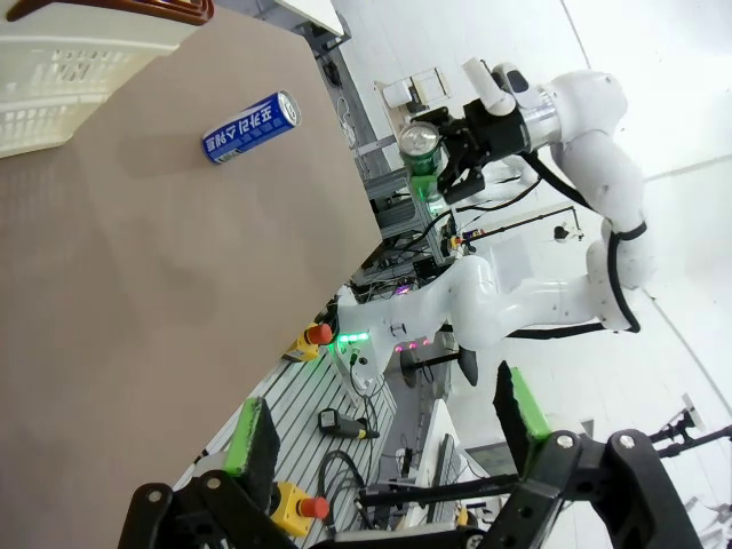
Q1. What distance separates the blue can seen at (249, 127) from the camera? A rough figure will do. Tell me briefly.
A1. Roughly 19 inches from the viewpoint.

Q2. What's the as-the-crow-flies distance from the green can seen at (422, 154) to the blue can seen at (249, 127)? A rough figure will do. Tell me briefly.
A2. ~9 inches

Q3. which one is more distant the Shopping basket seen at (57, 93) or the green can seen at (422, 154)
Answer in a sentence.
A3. The green can, it's more distant.

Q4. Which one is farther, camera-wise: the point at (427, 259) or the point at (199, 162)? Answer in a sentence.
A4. The point at (427, 259) lies farther out.

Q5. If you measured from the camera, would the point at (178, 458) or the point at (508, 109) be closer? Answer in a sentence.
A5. The point at (178, 458) is nearer.

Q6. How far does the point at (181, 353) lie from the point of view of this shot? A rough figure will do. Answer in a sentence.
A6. It's 16 inches away.

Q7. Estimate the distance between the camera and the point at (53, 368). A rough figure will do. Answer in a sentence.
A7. The camera is 10 inches from the point at (53, 368).

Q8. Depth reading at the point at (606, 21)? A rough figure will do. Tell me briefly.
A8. About 119 inches.

